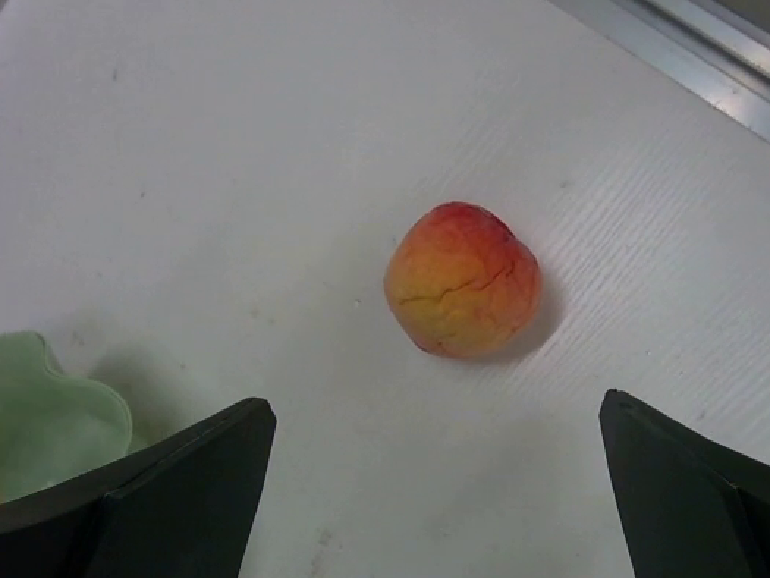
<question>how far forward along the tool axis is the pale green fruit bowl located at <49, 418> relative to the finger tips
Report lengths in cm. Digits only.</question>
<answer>11.3</answer>
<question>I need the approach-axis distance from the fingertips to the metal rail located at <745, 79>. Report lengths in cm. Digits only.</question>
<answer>17.8</answer>
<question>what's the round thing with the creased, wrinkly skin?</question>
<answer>a peach, maybe a fake one</answer>
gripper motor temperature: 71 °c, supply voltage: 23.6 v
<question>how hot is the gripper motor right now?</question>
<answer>71 °c</answer>
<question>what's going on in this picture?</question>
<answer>a wrinkled fruit that looks like a peach sits on a scuffed white surface between two dark gripper fingers, with part of a wavy-edged green item on the left and a metal strip in the top right corner.</answer>
